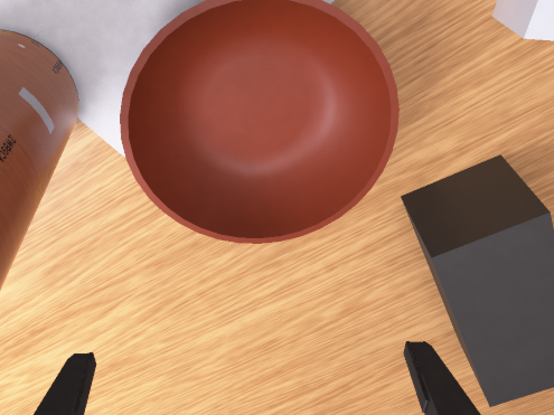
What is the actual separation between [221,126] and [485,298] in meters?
0.139

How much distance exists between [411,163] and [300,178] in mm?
55

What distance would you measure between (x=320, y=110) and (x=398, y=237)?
3.47 inches

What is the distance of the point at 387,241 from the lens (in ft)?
0.938

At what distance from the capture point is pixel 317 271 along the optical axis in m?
0.294

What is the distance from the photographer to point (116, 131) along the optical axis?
9.25 inches

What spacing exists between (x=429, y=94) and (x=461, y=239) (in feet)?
0.209

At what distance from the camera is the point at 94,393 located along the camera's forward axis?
1.100 ft

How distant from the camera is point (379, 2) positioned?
0.217 m

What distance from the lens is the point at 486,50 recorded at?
233mm

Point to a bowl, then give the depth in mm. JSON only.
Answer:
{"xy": [259, 115], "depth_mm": 233}

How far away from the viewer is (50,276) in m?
0.279

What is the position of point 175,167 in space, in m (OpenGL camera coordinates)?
(-0.043, 0.017, -0.231)

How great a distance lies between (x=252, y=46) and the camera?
0.709 ft

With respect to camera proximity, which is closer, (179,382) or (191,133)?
(191,133)

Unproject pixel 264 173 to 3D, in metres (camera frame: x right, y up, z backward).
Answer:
(-0.006, 0.015, -0.247)
